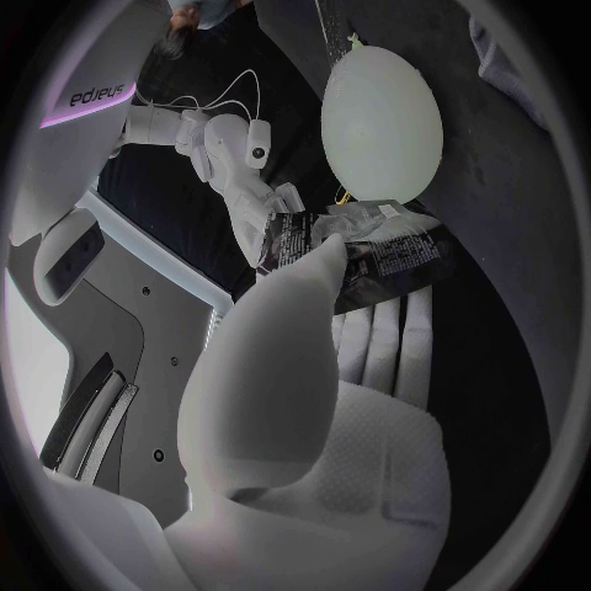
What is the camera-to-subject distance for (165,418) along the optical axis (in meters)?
0.918

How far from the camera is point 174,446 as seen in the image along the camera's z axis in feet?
2.866

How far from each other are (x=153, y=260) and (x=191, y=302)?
51.8 centimetres

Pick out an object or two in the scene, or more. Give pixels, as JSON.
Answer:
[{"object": "packet", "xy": [393, 255]}]

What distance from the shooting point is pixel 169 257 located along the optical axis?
1.385 m

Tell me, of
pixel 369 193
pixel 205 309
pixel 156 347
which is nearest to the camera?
pixel 369 193

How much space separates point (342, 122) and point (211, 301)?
1.772m

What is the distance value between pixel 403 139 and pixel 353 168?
0.059 m

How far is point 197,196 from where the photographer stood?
1107 mm

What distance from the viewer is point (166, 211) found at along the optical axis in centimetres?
112.9

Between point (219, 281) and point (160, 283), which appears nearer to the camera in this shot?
point (160, 283)

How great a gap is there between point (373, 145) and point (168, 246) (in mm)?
1905

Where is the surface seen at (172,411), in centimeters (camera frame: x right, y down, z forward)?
(-98.0, 72.1, 97.8)

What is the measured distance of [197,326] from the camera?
1.408 m

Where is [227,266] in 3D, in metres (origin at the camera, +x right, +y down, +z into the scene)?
(-0.734, -0.250, 1.631)

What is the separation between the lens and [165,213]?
114.0 cm

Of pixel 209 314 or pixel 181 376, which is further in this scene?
pixel 209 314

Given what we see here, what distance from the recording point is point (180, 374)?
1136mm
